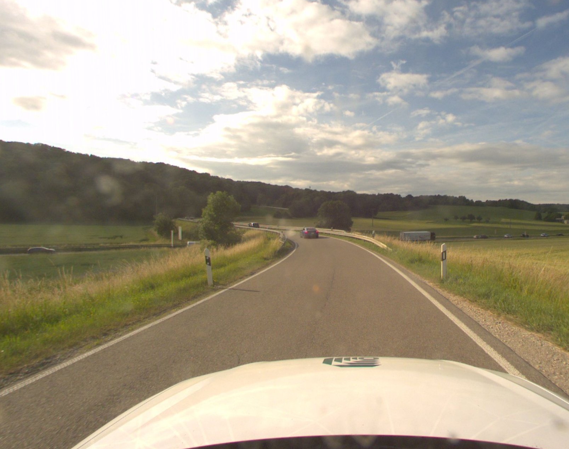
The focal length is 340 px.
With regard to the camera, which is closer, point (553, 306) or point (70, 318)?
point (553, 306)

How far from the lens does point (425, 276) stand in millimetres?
9588

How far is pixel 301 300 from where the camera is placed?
7.33 m

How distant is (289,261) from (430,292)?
10280 mm

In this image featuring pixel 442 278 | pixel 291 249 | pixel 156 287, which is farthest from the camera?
pixel 291 249

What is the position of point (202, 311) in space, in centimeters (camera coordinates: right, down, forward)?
(-151, 166, 703)

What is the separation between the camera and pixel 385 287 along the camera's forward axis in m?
8.29

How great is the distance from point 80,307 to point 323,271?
709 cm

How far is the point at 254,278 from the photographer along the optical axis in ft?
38.0

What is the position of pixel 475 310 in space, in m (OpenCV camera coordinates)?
(3.43, 1.54, 5.66)

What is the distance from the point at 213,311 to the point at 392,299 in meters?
3.55

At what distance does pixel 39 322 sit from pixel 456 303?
294 inches

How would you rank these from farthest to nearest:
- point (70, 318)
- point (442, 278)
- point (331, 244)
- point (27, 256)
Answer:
point (27, 256) → point (331, 244) → point (442, 278) → point (70, 318)

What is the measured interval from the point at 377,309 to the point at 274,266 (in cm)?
918

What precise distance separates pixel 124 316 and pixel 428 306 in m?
5.53

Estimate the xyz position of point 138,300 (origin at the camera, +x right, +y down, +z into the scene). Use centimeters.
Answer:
(-296, 158, 786)

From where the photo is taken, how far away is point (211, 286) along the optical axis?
32.7 ft

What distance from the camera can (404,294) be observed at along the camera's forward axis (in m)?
7.27

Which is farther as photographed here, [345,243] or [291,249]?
[345,243]

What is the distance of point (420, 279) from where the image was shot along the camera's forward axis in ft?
30.0

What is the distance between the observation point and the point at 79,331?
5.89 meters

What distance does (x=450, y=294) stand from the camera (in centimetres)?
703

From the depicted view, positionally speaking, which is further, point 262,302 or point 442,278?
point 442,278
